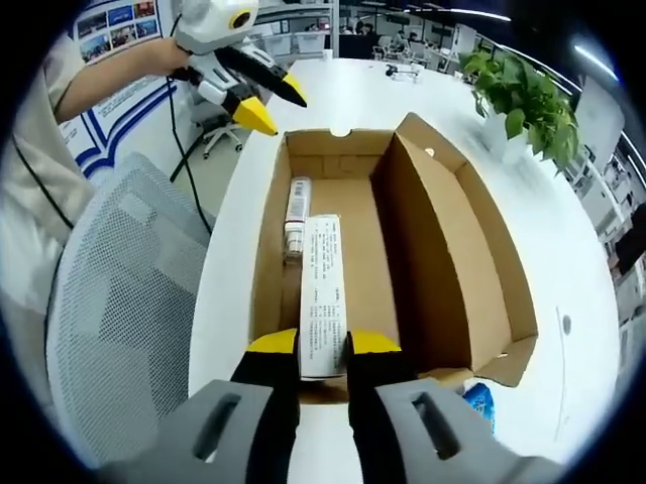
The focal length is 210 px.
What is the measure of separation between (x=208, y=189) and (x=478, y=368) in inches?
69.19

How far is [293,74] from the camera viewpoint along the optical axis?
0.777 meters

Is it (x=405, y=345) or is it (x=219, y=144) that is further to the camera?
(x=219, y=144)

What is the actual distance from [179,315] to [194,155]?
2.069 metres

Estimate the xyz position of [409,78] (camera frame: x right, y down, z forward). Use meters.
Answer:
(0.390, -0.732, 0.707)

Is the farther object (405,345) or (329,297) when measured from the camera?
(405,345)

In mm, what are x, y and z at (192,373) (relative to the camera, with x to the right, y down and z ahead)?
(-150, 155, 172)

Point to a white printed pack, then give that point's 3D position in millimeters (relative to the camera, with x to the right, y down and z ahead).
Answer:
[324, 292], at (0, 34, 130)

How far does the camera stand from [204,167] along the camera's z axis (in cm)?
160.1

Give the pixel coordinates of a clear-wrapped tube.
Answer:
[295,214]

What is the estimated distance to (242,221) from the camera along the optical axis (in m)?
0.287

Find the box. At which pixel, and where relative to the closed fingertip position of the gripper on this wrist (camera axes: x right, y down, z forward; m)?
(268,262), offset (-0.059, -0.034, 0.053)

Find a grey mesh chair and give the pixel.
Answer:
(120, 303)

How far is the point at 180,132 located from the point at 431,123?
80.63 inches

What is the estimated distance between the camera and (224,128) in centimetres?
169.3

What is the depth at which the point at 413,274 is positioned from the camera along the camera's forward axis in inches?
8.21

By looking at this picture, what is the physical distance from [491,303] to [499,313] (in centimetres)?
3.3

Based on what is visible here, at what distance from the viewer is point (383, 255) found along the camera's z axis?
25.0 centimetres

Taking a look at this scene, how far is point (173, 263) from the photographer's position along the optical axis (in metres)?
0.243

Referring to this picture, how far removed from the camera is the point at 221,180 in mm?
1493

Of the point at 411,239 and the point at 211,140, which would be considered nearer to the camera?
the point at 411,239
